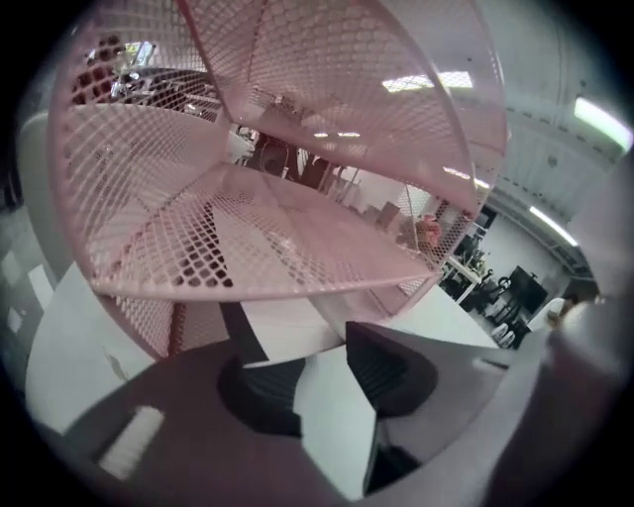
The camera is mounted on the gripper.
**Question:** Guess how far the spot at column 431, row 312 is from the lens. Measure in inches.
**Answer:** 9.6

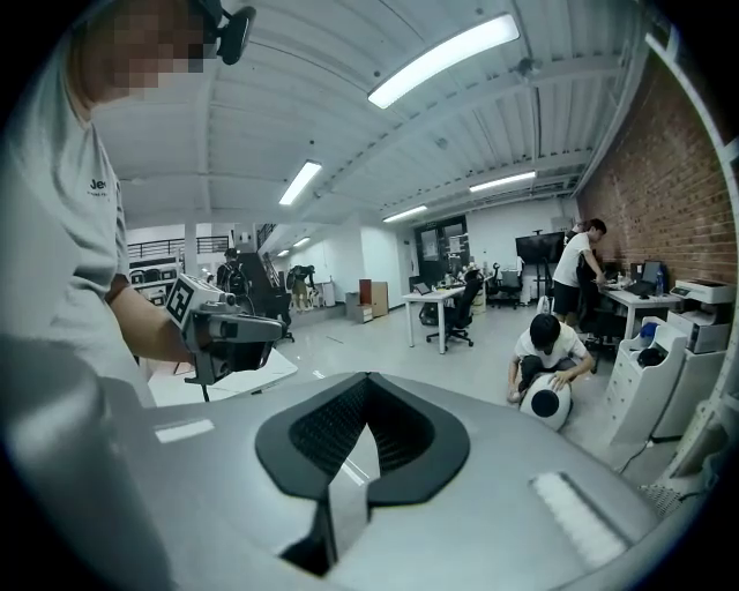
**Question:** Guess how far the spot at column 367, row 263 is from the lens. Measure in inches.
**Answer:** 173.6

